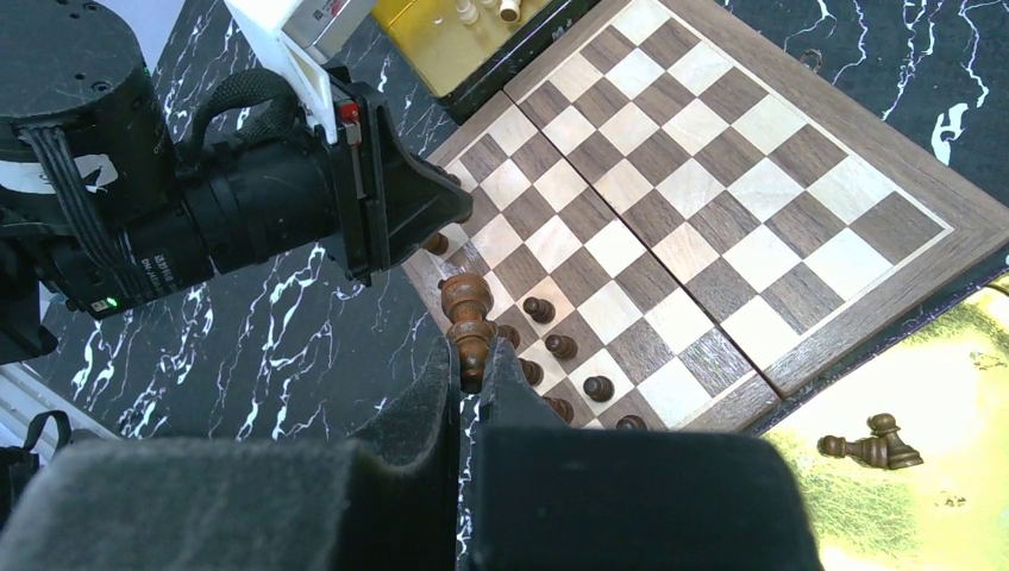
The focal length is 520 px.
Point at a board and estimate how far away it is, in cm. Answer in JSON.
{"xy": [807, 220], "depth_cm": 29.1}
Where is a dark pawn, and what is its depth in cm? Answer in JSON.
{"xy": [540, 309], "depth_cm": 32.8}
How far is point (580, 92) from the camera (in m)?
0.368
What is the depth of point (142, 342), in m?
0.532
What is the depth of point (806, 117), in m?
0.305
